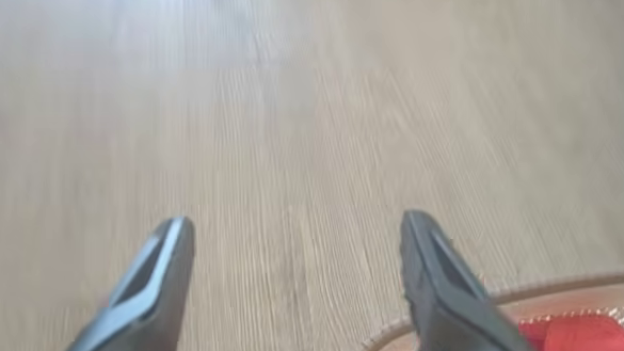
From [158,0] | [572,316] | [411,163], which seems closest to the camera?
[572,316]

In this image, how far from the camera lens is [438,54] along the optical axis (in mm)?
688

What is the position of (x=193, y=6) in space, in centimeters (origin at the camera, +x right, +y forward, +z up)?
(-18.5, 80.5, 26.4)

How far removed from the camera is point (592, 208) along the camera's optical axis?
54.1 centimetres

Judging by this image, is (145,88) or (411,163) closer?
(411,163)

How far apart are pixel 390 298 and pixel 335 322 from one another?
2.35 inches

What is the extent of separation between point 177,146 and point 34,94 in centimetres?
25.9

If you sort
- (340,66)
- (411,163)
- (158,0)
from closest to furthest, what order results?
(411,163) < (340,66) < (158,0)

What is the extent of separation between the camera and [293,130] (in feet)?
2.122

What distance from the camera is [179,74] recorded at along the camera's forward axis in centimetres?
72.8

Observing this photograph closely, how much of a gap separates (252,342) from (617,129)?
46.7 centimetres

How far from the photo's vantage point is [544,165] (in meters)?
0.575

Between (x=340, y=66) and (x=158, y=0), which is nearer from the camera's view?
(x=340, y=66)

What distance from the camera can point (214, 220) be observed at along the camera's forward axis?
0.590 metres

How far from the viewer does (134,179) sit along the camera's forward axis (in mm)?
635

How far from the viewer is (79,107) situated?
0.716 meters

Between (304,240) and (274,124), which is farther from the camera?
(274,124)

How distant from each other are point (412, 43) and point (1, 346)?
60.5cm

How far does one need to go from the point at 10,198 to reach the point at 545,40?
28.18 inches

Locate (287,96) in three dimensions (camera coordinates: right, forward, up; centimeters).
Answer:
(-3.3, 68.1, 10.4)

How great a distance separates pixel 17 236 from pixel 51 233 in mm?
43

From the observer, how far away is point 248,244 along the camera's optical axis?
56.8 cm

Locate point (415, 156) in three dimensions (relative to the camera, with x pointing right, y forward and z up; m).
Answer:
(0.119, 0.604, 0.023)
